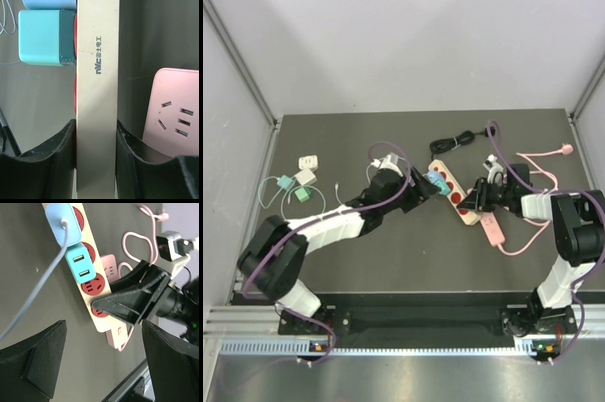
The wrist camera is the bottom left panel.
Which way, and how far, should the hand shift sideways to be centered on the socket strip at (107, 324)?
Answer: 0.7 centimetres right
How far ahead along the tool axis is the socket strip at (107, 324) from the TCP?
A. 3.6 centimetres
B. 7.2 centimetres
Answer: B
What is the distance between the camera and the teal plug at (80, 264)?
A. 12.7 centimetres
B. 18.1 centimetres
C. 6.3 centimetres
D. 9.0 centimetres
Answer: B
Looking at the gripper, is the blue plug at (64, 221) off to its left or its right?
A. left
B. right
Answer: A
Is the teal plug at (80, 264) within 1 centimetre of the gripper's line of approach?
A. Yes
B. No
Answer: B
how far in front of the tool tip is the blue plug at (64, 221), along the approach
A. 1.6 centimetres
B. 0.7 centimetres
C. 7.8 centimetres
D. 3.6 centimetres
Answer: C
